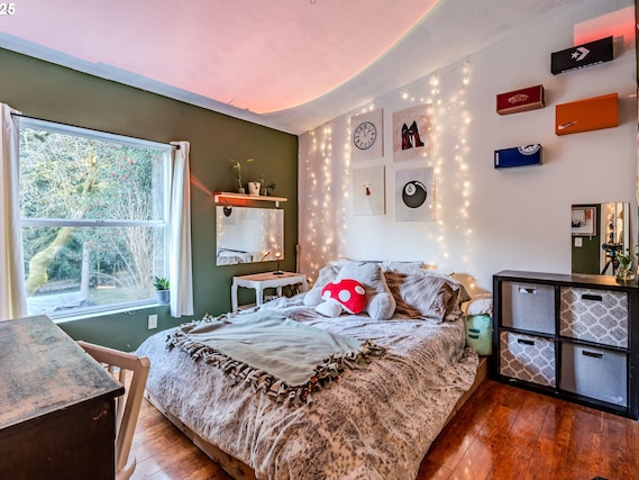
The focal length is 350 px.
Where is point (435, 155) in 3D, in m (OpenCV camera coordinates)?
(1.11, -0.81, 3.36)

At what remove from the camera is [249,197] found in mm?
3733

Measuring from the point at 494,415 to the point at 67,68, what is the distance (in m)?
3.86

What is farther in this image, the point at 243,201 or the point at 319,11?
the point at 243,201

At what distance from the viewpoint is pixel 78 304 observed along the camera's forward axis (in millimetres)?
2843

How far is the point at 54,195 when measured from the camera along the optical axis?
273 cm

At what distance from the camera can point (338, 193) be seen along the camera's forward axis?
4.08m

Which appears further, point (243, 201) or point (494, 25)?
point (243, 201)

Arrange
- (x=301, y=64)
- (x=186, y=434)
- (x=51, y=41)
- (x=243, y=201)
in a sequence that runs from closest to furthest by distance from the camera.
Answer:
(x=186, y=434)
(x=51, y=41)
(x=301, y=64)
(x=243, y=201)

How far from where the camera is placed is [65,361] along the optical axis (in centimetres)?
106

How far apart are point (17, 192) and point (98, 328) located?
45.3 inches

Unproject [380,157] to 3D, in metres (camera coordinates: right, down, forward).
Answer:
(0.64, -0.87, 3.73)

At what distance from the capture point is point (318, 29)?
8.23 feet

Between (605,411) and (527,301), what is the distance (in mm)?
790

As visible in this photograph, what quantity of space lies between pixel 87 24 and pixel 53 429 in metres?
2.42

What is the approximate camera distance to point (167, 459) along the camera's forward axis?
182 centimetres

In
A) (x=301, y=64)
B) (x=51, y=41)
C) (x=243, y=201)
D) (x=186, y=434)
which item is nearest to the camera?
(x=186, y=434)

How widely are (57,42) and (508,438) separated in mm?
3732

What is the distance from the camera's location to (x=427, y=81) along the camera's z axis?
3.39m

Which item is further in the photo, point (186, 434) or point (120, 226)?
point (120, 226)

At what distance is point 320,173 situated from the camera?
425cm

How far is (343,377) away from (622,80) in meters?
2.83

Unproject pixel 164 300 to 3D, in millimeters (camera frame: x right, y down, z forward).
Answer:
(-1410, 552, 3229)
